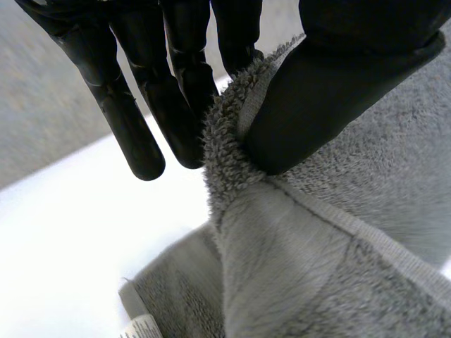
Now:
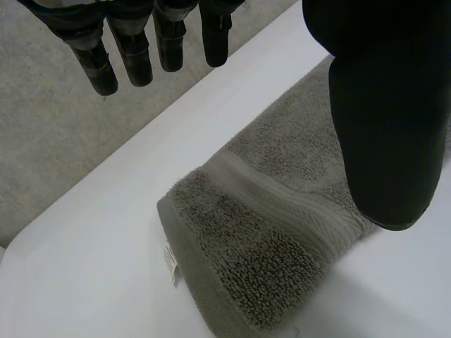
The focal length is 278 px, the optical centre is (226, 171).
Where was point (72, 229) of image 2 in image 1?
[20, 224]
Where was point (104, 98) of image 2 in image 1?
[77, 100]
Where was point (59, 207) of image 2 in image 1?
[7, 196]
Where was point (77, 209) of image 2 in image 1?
[27, 204]
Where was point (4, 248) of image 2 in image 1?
out of view
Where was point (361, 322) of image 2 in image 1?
out of view
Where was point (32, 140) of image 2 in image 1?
out of view
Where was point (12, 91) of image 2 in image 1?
out of view
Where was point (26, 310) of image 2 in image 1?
out of view
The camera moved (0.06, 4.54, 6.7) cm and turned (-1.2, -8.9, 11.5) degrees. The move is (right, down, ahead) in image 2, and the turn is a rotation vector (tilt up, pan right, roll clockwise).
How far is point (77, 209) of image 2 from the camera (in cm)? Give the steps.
Same point in image 1: (27, 204)
Lens distortion: small
With the camera's turn undone = (27, 204) rotated by (1.2, 8.9, -11.5) degrees = (95, 227)
Shift in x = 95 - 77 = 18 px
Pixels from centre = 95 - 226 = -131 px
Depth = (focal length × move right - pixels from centre × move ahead) / shift = (278 × 0.06 - (-131) × 6.7) / 18 = (16.68 - (-877.7)) / 18 = 894.38 / 18 = 49.7 cm
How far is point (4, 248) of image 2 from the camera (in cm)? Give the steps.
Same point in image 1: out of view, so can't triangulate
Estimated depth ≈ 55.4 cm
